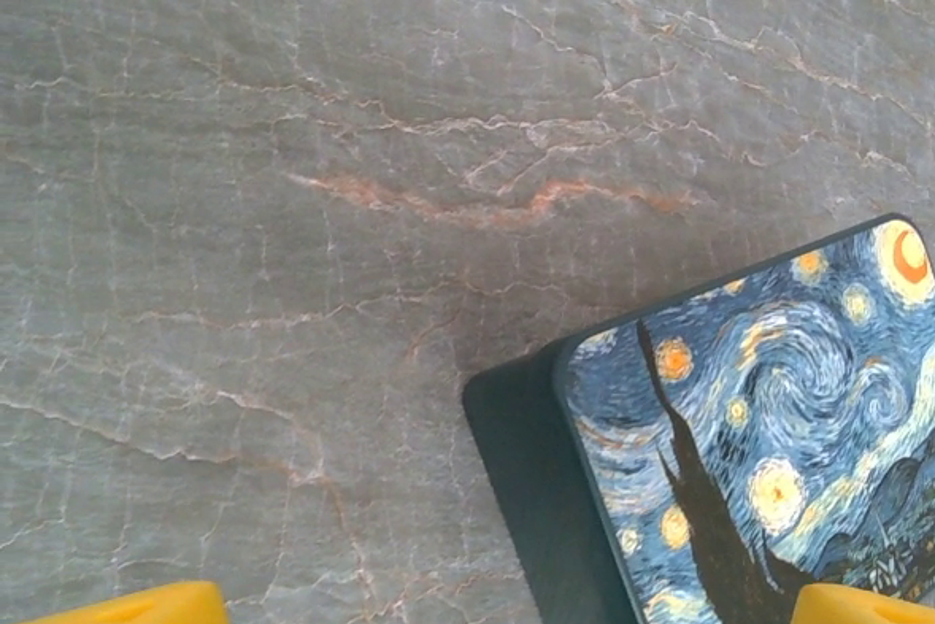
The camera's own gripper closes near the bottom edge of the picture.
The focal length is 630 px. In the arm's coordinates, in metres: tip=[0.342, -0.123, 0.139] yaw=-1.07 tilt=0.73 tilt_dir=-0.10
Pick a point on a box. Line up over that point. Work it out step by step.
Box: at (778, 477)
Where the gripper would land: (338, 535)
Error right in the image ~ 0.118 m
Error up in the image ~ 0.018 m
Image right, in the arm's axes = (cos(yaw), sin(yaw)) = (cos(-1.07), sin(-1.07)) = (0.480, -0.877)
Image up, in the arm's axes = (-sin(yaw), cos(yaw)) = (0.877, 0.480)
Move = error right * image right + error up * image up = 0.118 * (0.480, -0.877) + 0.018 * (0.877, 0.480) = (0.072, -0.095) m
Goal = tip + move = (0.342, -0.123) + (0.072, -0.095) = (0.414, -0.218) m
Distance to move = sqrt(0.072**2 + (-0.095)**2) = 0.119 m
Lined up before moving (within 0.02 m)? 0.119 >= 0.02, so no
